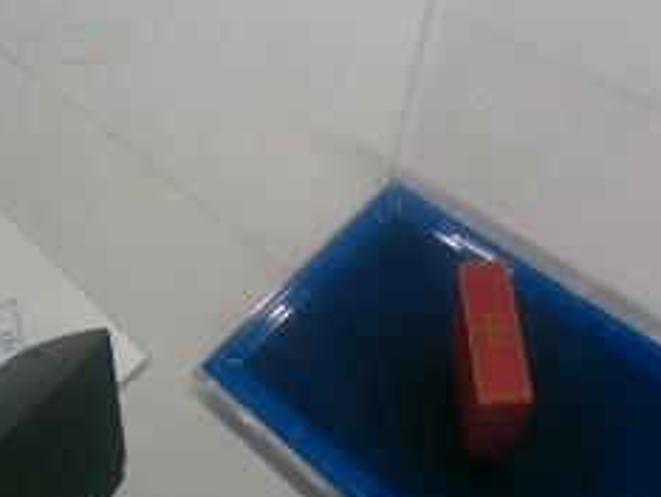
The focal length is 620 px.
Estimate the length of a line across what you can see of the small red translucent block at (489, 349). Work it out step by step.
Actual size ≈ 4.4 cm
Opposite edges: (479, 264), (503, 454)
Size in the image = sqrt((503 - 479)^2 + (454 - 264)^2) = 192 px
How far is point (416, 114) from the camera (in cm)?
23.1
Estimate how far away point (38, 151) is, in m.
0.239
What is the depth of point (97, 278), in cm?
20.8
